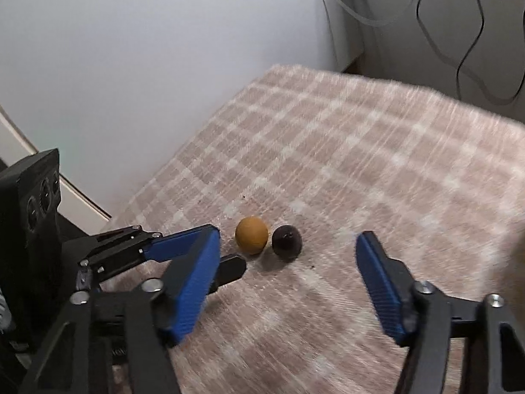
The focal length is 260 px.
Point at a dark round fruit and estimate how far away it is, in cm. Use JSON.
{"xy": [287, 241], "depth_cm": 17.5}
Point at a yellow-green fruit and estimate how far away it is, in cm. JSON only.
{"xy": [251, 235], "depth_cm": 18.5}
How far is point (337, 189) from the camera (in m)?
0.206
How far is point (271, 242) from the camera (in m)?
0.197
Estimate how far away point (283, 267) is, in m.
0.179
